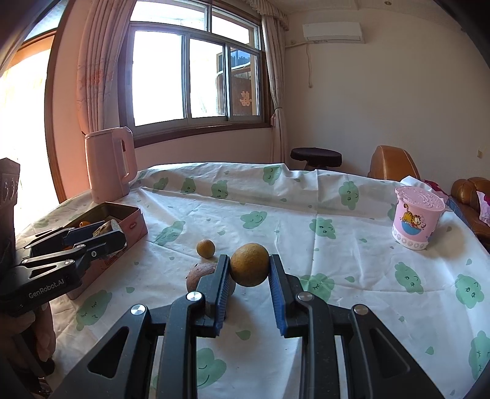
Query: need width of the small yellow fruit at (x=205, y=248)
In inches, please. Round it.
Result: Approximately 1 inch
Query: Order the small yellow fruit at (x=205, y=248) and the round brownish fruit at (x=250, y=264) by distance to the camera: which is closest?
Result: The round brownish fruit
